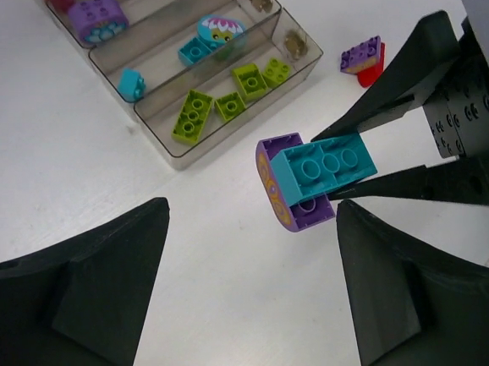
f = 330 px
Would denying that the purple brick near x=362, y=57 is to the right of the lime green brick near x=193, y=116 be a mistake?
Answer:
yes
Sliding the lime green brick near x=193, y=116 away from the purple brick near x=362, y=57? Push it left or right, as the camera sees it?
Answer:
left
